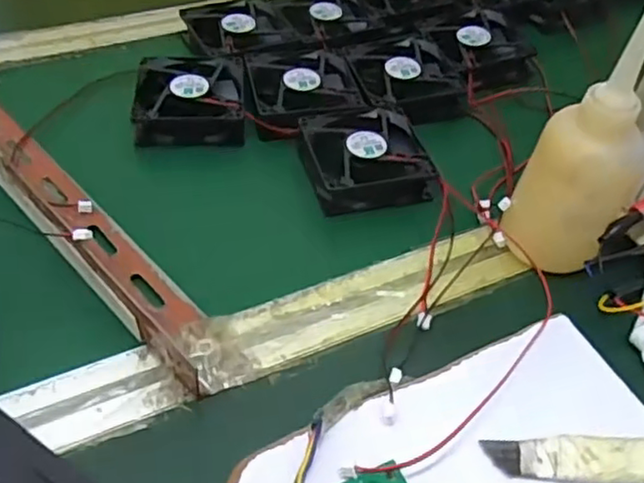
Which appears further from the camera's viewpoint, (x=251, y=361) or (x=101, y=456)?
(x=251, y=361)

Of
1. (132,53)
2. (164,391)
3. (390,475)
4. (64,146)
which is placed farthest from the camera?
(132,53)

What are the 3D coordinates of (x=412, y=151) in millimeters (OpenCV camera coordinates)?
(64, -63, 469)

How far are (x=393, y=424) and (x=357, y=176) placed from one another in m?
0.18

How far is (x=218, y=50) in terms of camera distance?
20.85 inches

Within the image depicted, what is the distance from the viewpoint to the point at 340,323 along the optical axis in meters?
0.39

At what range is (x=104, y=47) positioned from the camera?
0.56 meters

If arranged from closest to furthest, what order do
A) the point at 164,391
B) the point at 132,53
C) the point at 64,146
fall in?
the point at 164,391 → the point at 64,146 → the point at 132,53

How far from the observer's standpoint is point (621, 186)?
1.229ft

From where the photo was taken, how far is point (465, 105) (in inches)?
20.63

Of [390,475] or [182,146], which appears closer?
[390,475]

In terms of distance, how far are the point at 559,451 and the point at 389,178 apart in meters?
0.21

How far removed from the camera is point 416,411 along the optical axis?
330 millimetres

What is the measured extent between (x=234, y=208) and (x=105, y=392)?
18.9 centimetres

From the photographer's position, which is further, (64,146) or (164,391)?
(64,146)

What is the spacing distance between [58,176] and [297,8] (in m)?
0.26

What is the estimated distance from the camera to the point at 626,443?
0.32 m

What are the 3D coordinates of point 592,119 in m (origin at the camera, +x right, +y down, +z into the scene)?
(0.146, -0.066, 0.358)

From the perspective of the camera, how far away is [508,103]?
1.767 feet

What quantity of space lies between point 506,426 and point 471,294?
9.7 centimetres

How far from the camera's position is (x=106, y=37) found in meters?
0.56

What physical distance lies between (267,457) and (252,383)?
0.173 feet

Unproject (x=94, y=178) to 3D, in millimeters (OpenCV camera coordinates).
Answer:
(-158, -44, 462)
